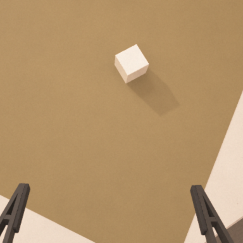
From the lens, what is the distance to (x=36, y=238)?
0.701 ft

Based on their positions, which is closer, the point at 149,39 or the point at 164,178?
the point at 164,178

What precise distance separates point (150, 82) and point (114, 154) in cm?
7.2

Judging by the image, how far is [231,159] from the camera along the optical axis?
0.236 meters

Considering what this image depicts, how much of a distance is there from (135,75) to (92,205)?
0.113 metres

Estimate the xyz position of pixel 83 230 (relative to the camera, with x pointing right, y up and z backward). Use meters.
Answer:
(-0.030, -0.086, -0.217)

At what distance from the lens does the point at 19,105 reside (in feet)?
0.766

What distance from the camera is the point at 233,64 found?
0.829 ft

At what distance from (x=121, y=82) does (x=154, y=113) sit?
3.9cm

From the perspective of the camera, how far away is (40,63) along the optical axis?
242 mm

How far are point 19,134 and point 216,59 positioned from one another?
0.610ft

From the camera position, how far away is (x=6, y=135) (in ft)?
0.747

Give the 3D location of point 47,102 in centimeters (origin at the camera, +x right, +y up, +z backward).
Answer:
(-6.4, 1.7, -23.6)

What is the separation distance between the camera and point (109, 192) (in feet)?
0.735

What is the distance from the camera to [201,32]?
0.844ft
